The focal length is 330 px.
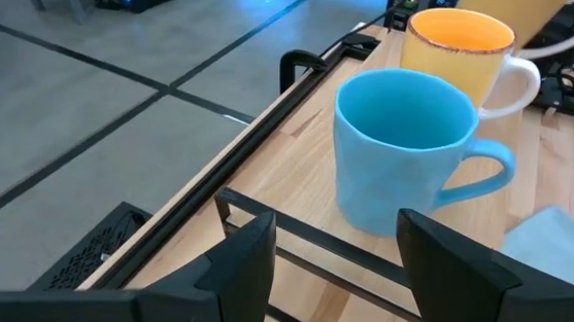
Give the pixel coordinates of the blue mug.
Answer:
(404, 147)

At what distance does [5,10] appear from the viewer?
10.072 feet

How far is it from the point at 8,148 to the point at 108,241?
1522mm

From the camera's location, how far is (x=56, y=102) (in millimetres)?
2091

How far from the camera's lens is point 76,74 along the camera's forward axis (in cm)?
232.2

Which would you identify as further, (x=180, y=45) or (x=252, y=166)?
(x=180, y=45)

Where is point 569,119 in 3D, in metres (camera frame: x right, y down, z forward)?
(0.514, -0.075, 0.577)

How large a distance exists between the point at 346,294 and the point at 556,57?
0.52 meters

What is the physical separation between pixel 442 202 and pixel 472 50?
115mm

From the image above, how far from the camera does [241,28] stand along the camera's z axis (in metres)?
2.82

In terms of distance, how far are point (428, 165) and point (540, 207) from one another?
38.3 centimetres

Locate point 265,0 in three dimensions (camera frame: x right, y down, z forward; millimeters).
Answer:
(-204, -1556, 3265)

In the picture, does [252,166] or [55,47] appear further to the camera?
[55,47]

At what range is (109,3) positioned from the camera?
3.11 m

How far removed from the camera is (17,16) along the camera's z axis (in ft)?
9.80

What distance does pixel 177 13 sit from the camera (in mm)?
3038

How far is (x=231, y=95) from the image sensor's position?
6.957ft

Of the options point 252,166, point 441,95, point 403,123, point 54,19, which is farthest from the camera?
point 54,19
